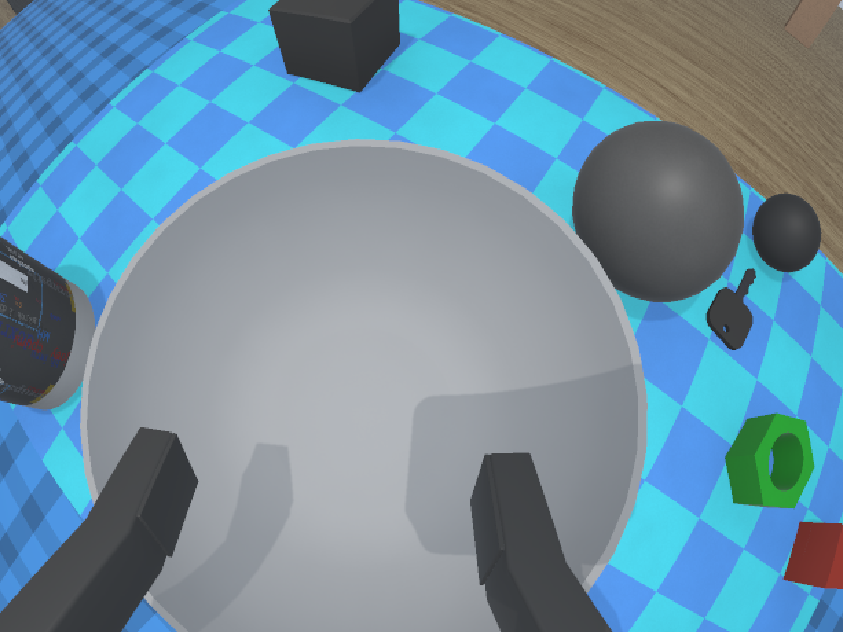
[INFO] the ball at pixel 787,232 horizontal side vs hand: right
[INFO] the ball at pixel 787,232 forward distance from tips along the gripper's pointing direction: 0.078 m
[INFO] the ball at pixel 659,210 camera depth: 0.113 m
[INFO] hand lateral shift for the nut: right: 0.191 m
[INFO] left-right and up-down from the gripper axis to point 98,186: left: 0.152 m; up: 0.034 m
